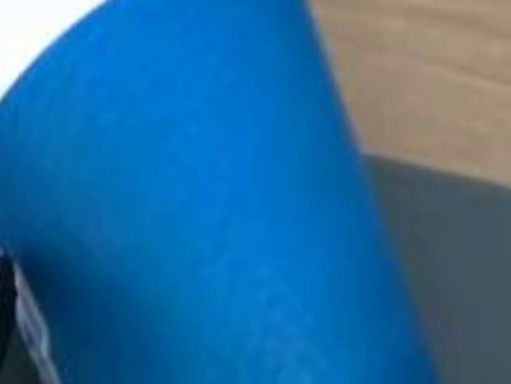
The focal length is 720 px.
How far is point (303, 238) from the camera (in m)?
0.12
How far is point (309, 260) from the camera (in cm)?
11.8
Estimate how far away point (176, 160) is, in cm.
11.6
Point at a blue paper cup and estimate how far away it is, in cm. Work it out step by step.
Pixel: (123, 93)
Edge pixels: (23, 335), (381, 224)
Span in pixels = √((381 - 23)² + (335 - 224)²) = 375 px
Real span ≈ 6.6 cm
Depth = focal length · real span / span in pixels = 720 · 6.6 / 375 = 12.7 cm
